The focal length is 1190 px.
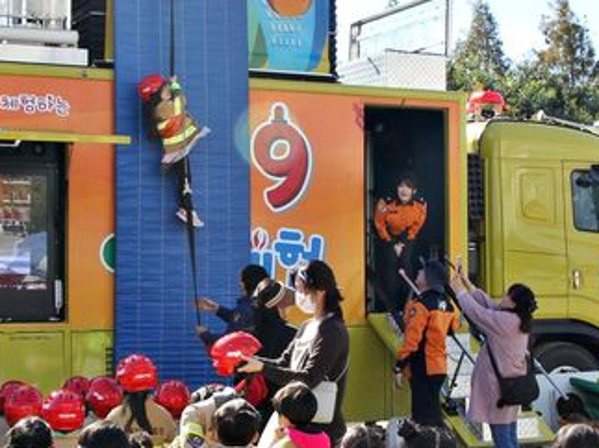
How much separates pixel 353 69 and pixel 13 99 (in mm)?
4326

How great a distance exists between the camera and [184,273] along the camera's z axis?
9.05 meters

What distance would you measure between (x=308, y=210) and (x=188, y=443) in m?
4.15

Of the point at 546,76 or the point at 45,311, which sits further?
the point at 546,76

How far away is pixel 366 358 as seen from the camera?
10.0m

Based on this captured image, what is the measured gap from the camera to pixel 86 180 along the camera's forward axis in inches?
345

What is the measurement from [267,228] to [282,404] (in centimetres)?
387

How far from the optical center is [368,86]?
32.9ft

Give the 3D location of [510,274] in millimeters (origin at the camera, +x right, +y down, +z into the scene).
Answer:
(1960, 482, 11424)

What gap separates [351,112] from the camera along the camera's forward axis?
32.5ft

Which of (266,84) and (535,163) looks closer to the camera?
(266,84)

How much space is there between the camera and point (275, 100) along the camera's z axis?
31.5ft

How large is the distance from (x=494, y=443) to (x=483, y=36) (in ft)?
153

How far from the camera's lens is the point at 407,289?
10.4 metres

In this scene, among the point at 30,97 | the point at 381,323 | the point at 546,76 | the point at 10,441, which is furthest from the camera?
the point at 546,76

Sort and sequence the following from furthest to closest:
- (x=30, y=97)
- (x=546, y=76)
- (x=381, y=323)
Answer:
(x=546, y=76), (x=381, y=323), (x=30, y=97)

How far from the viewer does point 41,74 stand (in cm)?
857

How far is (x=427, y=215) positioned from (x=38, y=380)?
12.5 feet

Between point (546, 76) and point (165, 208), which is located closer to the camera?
point (165, 208)

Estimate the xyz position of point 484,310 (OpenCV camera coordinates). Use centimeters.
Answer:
(139, 66, 922)

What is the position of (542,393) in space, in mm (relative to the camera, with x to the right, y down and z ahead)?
(2093, 1478, 10604)

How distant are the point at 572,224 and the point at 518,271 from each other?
0.79 m

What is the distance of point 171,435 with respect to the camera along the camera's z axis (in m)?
6.95
